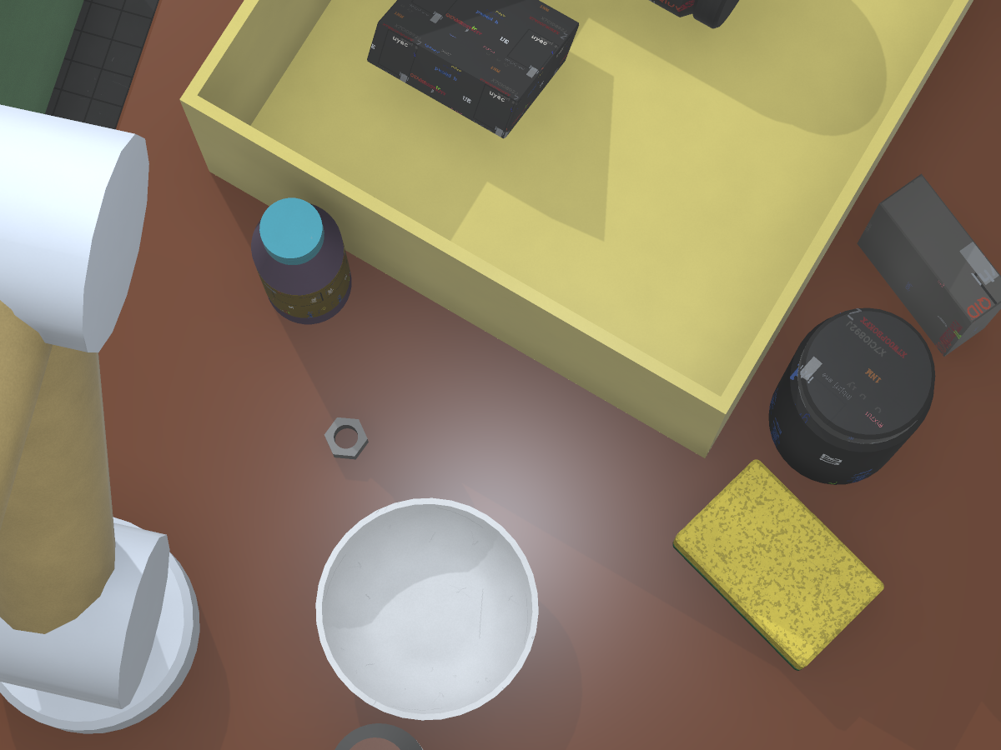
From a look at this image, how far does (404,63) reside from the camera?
4.078 ft

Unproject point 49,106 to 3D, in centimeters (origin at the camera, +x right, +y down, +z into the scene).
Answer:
(-42.1, -25.1, 227.5)

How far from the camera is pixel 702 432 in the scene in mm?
1195

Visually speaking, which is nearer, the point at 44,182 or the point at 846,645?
the point at 44,182

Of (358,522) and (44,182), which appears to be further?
(358,522)

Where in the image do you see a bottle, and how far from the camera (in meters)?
(301, 261), 1.169 meters

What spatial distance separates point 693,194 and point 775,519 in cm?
18.0

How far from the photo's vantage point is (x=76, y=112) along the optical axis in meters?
2.274

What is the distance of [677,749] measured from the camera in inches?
48.03

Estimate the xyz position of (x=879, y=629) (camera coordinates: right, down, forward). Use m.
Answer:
(0.192, 0.129, 1.232)

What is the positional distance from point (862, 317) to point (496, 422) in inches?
8.34

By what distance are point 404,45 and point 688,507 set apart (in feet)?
0.905

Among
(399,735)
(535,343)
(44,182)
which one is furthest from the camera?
(535,343)

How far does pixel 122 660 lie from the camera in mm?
1076

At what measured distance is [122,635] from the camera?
1070 mm

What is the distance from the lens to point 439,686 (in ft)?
3.993

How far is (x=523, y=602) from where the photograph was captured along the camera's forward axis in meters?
1.213

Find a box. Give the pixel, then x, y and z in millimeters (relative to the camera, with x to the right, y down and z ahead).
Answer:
[475,53], at (-13, -163, 1236)

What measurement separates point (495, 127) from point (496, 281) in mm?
127
